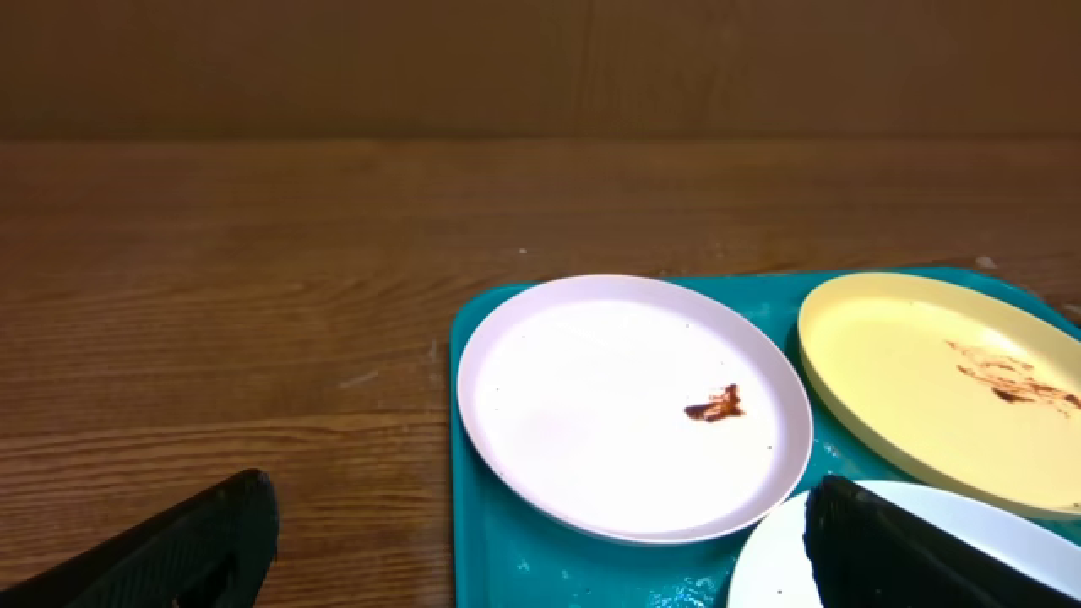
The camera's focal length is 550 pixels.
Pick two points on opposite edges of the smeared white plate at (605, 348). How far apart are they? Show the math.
Physical span: about 18.5 cm
Edges: (460, 366), (807, 453)
Span in the image = sqrt((807 - 460)^2 + (453 - 366)^2) = 358 px
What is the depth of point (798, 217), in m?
0.494
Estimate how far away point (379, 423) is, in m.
0.293
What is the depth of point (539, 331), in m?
0.342
